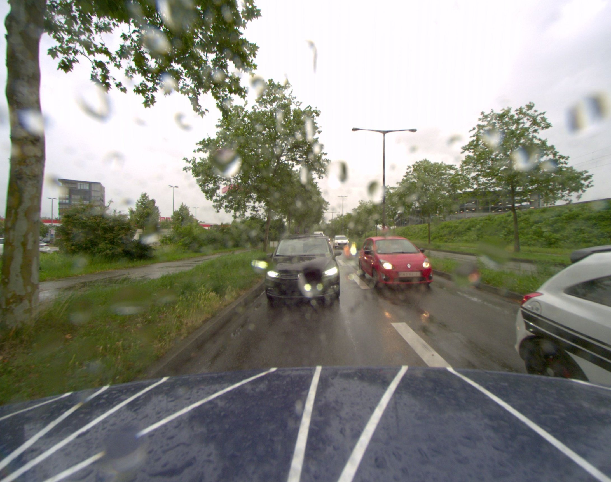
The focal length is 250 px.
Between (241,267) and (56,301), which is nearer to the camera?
(56,301)

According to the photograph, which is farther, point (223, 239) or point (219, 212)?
point (223, 239)

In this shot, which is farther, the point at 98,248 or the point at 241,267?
the point at 98,248

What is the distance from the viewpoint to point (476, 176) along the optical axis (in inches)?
802

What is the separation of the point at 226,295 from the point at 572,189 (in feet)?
67.9

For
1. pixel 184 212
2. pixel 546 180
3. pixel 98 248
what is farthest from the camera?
pixel 184 212

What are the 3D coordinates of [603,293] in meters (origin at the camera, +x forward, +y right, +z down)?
(1.81, 2.26, 0.40)

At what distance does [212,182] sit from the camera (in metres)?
16.8

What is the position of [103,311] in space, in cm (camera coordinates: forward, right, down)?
(547, -411, 143)

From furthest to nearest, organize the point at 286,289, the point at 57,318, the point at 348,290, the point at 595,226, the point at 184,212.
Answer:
the point at 184,212, the point at 595,226, the point at 348,290, the point at 286,289, the point at 57,318

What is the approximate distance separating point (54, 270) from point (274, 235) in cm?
4432

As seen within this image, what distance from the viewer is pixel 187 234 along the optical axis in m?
22.9

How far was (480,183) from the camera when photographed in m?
20.3

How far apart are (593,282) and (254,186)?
16.1m

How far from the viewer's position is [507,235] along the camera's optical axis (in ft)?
115

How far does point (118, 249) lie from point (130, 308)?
11.6m

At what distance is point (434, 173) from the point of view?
31574mm

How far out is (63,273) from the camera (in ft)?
37.2

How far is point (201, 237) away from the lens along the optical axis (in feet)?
77.7

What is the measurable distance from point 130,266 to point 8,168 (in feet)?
40.1

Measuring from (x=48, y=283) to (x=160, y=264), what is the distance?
6.40m

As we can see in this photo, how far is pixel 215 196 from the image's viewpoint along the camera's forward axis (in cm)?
1727

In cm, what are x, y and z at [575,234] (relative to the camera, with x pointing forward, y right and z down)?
(2453, 2773, -61)
